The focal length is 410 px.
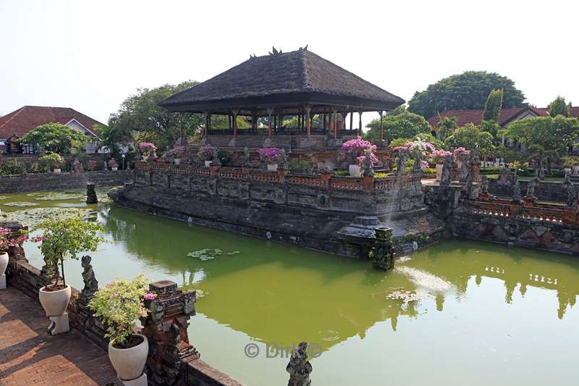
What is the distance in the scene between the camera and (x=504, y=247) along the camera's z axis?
16.4m

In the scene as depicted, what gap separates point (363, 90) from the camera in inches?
952

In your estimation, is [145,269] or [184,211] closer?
[145,269]

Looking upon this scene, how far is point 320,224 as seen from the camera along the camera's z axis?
54.4ft

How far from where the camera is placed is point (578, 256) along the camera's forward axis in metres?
15.0

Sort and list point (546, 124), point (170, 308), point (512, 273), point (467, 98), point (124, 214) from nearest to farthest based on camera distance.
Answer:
1. point (170, 308)
2. point (512, 273)
3. point (124, 214)
4. point (546, 124)
5. point (467, 98)

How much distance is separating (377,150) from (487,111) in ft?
95.0

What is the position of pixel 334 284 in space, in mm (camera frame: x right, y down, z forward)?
(1339, 2766, 12484)

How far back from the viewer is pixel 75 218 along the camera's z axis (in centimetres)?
798

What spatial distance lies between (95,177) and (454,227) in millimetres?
30024

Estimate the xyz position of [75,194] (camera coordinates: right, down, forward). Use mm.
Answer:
(-16228, 110, 31484)

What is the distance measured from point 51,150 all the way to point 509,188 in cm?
3854

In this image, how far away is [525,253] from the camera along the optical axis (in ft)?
51.3

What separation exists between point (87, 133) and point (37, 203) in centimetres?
2352

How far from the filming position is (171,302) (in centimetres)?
605

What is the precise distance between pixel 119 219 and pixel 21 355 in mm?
16730

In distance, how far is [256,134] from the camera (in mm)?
25875

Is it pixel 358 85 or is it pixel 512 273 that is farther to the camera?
pixel 358 85

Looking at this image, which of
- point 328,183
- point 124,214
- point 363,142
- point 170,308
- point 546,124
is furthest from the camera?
point 546,124

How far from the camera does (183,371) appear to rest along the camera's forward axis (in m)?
5.93

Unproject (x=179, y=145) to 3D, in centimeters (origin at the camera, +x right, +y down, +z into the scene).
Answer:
(-801, -347, 3011)

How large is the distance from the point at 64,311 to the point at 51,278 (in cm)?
101

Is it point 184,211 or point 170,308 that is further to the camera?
point 184,211
